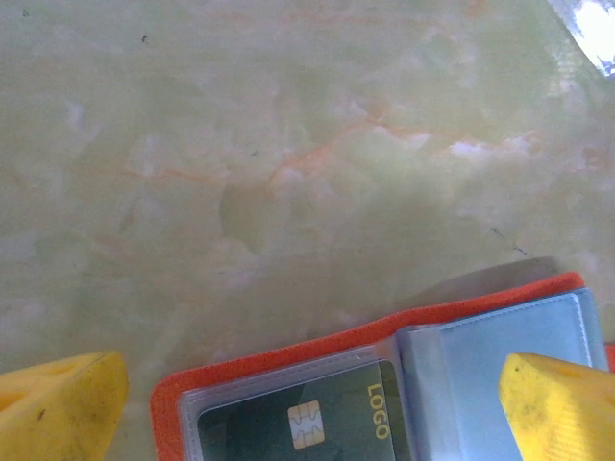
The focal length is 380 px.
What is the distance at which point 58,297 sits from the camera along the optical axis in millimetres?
94

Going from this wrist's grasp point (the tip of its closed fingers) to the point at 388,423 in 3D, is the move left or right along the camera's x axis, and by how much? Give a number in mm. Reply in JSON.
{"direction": "right", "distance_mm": 21}

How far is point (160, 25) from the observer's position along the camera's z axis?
10.7 centimetres

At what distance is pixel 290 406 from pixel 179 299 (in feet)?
0.135

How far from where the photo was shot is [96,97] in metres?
0.100

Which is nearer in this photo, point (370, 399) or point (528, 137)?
point (370, 399)

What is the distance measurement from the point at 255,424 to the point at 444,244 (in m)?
0.082

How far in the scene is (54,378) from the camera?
0.075m

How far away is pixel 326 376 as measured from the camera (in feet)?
0.331

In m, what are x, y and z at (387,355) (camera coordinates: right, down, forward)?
(0.023, 0.035, 0.106)

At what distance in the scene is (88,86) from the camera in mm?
100

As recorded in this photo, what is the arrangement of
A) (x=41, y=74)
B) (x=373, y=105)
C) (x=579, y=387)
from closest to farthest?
1. (x=579, y=387)
2. (x=41, y=74)
3. (x=373, y=105)

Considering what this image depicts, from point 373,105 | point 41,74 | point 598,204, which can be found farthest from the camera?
point 598,204

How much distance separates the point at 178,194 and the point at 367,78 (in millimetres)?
72

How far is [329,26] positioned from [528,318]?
0.373ft

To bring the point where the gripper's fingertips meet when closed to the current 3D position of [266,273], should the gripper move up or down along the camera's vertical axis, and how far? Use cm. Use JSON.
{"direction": "up", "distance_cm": 1.7}

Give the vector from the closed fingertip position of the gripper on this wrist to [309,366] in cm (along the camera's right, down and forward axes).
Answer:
(0.0, 0.7, 0.5)

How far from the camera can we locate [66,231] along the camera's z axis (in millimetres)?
96

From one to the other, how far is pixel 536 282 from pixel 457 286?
0.092ft

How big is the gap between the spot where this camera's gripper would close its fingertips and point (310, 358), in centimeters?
0.8

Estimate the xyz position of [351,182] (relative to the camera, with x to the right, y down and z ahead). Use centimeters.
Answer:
(1.4, -1.5, 12.0)

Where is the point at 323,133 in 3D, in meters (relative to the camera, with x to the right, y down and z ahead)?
(0.005, -0.030, 0.119)

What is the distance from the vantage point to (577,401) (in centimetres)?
6.9

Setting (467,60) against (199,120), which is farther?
(467,60)

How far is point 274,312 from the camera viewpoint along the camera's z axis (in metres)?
0.110
